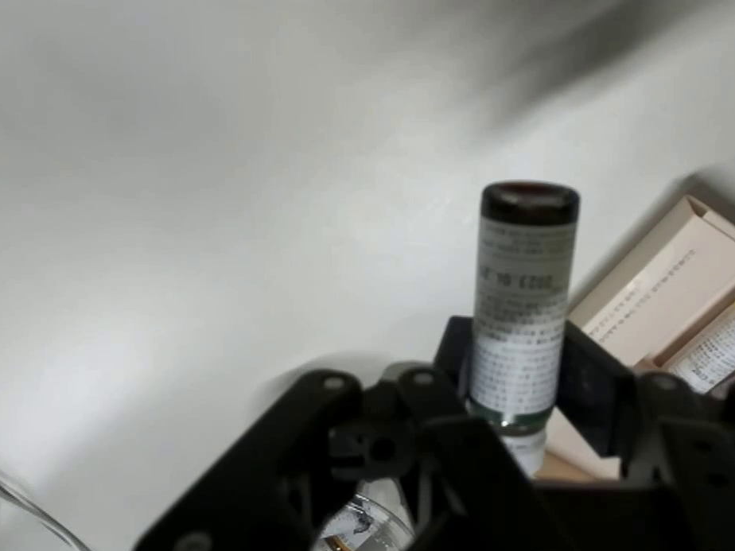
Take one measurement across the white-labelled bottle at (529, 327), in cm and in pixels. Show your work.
Physical span ~ 2.3 cm
Edges: (473, 321), (564, 332)
Span in the image = sqrt((564 - 473)**2 + (332 - 321)**2) = 92 px
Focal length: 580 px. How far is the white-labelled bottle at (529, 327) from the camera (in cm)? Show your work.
Distance = focal length * physical span / span in the image = 580 * 2.3 / 92 = 14.5 cm
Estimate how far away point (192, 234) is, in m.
0.33
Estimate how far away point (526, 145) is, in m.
0.27
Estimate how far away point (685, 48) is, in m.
0.24
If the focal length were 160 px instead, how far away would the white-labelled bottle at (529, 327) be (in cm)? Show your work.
Distance = focal length * physical span / span in the image = 160 * 2.3 / 92 = 4.0 cm
